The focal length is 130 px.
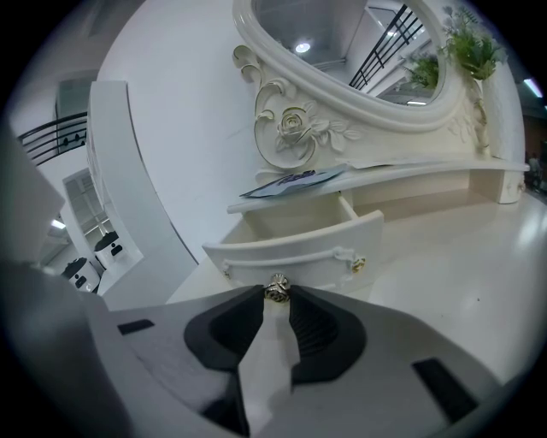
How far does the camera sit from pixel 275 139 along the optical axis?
0.759ft

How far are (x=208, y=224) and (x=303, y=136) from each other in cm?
52.9

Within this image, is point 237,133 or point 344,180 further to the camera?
point 237,133

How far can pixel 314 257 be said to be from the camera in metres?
0.101

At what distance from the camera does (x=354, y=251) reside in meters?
0.099

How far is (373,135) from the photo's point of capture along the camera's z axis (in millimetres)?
177

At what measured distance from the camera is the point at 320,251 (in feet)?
0.327

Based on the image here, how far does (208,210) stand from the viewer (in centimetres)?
50.8

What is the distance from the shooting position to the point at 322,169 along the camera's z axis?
18.7 centimetres

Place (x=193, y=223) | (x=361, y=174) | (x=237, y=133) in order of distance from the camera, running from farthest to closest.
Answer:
(x=193, y=223) → (x=237, y=133) → (x=361, y=174)

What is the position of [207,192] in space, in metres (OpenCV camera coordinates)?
(-0.264, -0.119, 0.461)

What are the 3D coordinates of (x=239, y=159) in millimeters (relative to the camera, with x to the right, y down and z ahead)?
(-106, -189, 356)

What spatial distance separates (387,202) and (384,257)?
0.128 meters

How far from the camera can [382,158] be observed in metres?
0.188

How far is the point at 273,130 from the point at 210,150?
0.849ft

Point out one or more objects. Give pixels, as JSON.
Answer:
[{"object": "oval mirror", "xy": [360, 43]}]

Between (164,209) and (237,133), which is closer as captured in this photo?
(237,133)

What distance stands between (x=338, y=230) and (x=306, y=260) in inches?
1.39
